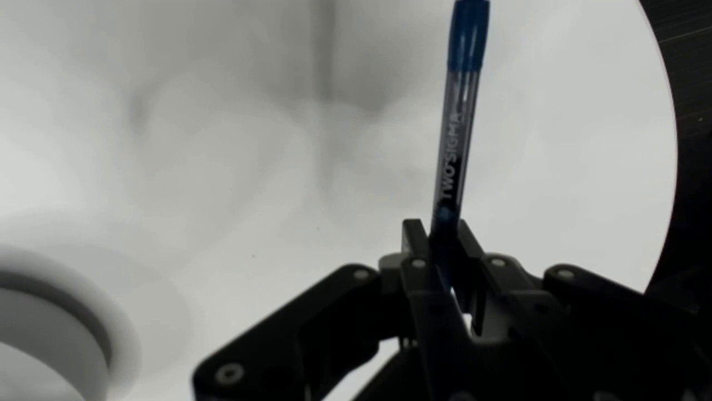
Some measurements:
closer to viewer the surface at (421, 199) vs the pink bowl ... no pink bowl in view
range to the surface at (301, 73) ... 0.242 m
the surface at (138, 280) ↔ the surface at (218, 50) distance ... 0.186 m
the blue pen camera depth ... 0.136 m
